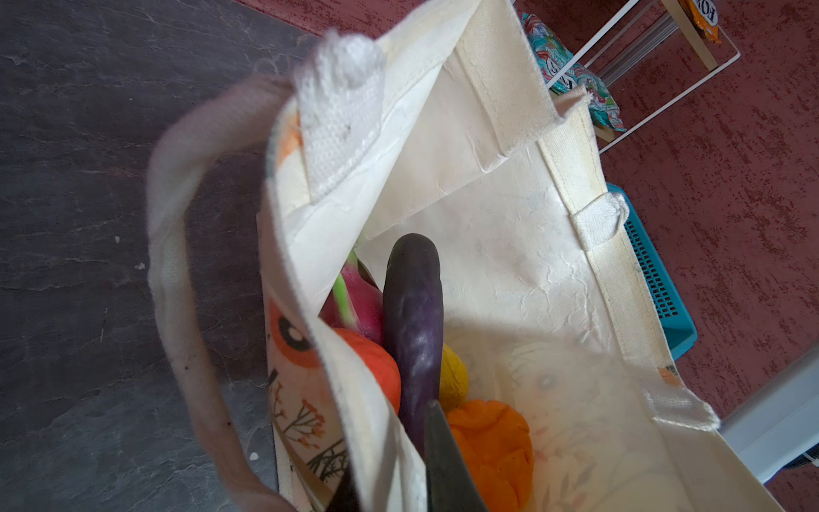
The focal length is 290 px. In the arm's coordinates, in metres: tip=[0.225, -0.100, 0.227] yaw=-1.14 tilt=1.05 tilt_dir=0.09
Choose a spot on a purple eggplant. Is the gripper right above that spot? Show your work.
Purple eggplant: at (414, 319)
Going straight down, the gripper lands at: (278, 420)
Offset right in the picture ≈ 0.060 m
Offset up in the picture ≈ 0.061 m
Picture right, in the arm's axes = (cos(yaw), sin(yaw)) = (cos(-1.14), sin(-1.14)) = (0.418, -0.909)
Picture up, in the arm's axes = (-sin(yaw), cos(yaw)) = (0.909, 0.418)
Move = offset right · picture right + offset up · picture up = 0.060 · (0.418, -0.909) + 0.061 · (0.909, 0.418) = (0.081, -0.029) m
New position = tip + move = (0.225, -0.100) + (0.081, -0.029) = (0.306, -0.129) m
Length of the move = √(0.081² + (-0.029)²) = 0.086 m
Lined up (within 0.02 m)? 0.086 ≥ 0.02, so no
